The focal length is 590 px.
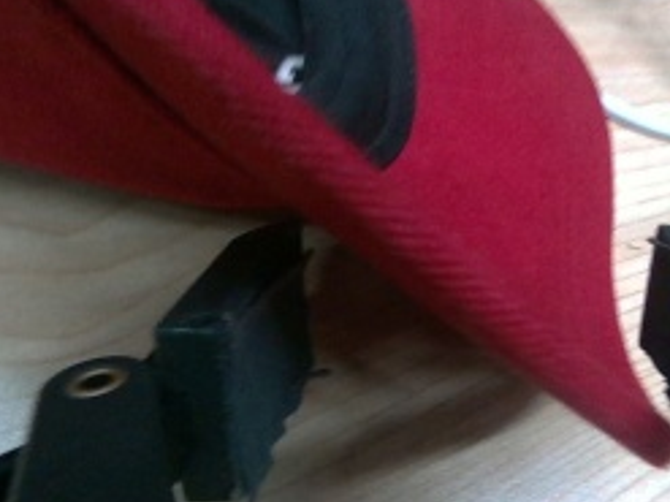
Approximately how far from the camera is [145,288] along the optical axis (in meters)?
0.14

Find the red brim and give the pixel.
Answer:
[500,194]

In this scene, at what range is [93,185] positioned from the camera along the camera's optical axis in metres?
0.15

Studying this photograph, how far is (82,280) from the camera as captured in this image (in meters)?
0.14

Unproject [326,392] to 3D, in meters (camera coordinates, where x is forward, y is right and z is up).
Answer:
(0.135, -0.001, -0.032)

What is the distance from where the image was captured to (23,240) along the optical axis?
0.14m

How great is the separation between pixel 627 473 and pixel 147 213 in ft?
0.44

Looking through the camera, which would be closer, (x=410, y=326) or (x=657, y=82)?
(x=410, y=326)

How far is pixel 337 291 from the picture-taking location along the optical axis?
0.483ft

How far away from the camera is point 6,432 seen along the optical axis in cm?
12.2

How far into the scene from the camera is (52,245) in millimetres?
141

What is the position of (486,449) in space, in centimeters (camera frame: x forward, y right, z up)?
(13.5, 3.6, -4.7)

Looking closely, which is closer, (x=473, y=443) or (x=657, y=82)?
(x=473, y=443)

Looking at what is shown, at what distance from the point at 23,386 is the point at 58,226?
3.7cm

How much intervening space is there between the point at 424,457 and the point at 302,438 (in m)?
0.03

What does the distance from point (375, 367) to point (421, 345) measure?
1.3cm

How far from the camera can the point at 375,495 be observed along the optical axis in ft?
0.41
